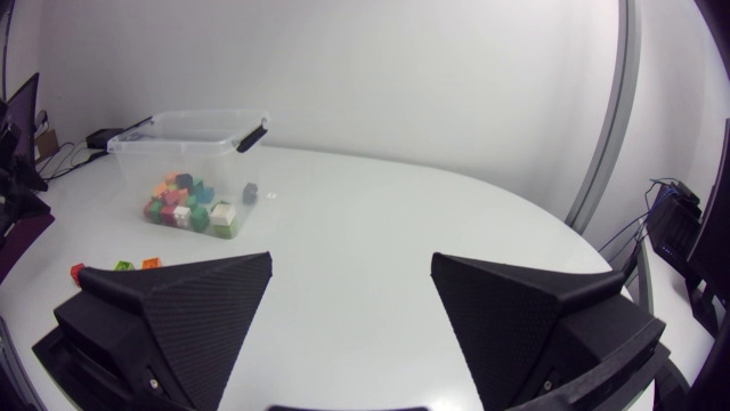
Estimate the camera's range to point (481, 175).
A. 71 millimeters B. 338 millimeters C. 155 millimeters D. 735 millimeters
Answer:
D
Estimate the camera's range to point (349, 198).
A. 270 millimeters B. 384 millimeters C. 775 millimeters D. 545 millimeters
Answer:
D
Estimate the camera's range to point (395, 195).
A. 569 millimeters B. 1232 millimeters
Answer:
A
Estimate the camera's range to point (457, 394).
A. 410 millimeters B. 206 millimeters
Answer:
B
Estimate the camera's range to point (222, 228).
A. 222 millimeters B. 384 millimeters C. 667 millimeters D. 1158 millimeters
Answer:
B
